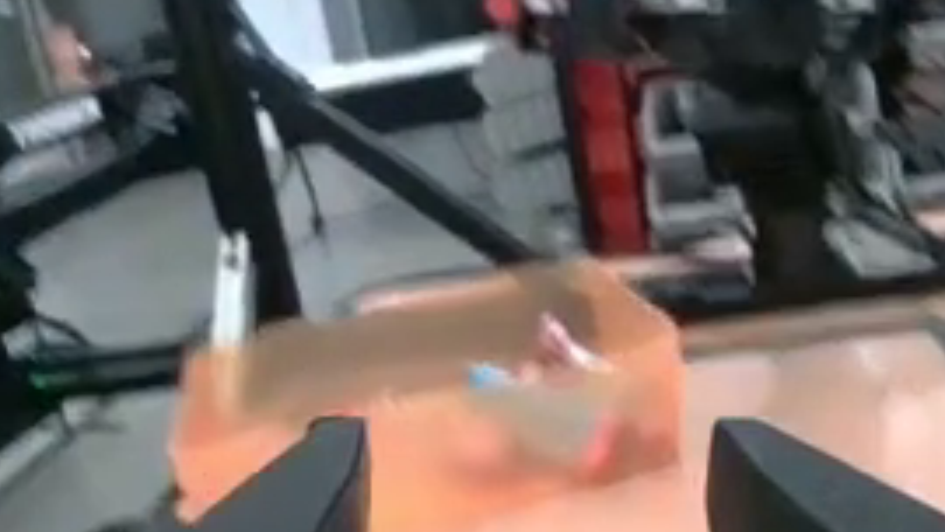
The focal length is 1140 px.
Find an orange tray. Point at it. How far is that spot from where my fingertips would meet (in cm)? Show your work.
Where the fingertips would meet: at (541, 462), depth ≈ 10.9 cm
Orange tray: at (376, 365), depth ≈ 65.2 cm
Forward = object depth - fingertip depth = 65.2 - 10.9 = 54.3 cm
Right of the fingertips ≈ -4.2 cm
Down from the fingertips ≈ 3.7 cm
Straight-line distance = √(forward² + right² + down²) = √(54.3² + (-4.2)² + 3.7²) = 54.6 cm
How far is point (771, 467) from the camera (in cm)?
9.2
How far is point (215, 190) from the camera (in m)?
0.78
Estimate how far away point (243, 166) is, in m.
0.77
